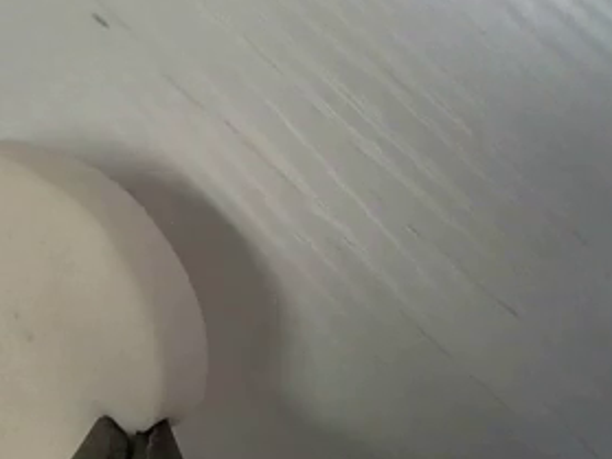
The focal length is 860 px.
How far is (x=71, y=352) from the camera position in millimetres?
136

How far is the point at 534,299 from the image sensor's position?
0.528 ft

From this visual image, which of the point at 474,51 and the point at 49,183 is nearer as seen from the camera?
the point at 49,183

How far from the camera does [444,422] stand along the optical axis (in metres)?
0.169

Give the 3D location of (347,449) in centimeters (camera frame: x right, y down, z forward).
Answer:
(0.8, 4.5, 17.5)

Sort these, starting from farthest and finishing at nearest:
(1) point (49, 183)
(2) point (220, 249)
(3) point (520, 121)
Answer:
(2) point (220, 249) → (3) point (520, 121) → (1) point (49, 183)

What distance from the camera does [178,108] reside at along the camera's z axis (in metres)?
0.178

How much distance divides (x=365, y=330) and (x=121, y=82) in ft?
0.236

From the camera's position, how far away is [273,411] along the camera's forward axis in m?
0.180

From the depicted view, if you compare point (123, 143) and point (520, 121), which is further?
point (123, 143)

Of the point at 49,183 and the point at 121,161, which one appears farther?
the point at 121,161

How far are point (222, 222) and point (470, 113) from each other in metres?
0.052

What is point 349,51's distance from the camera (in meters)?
0.165

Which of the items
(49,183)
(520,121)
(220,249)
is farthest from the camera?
(220,249)

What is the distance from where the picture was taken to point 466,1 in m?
0.158

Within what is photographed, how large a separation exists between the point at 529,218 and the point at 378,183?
1.08 inches

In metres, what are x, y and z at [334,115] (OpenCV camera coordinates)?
(0.005, -0.021, 0.168)

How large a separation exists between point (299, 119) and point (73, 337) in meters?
0.063

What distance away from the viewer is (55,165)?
0.141 meters

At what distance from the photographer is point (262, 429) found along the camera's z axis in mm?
181

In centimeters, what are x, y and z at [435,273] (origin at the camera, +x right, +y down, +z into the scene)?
(2.4, 0.9, 16.6)

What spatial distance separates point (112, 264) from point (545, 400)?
0.084 m

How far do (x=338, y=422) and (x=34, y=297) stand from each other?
70mm
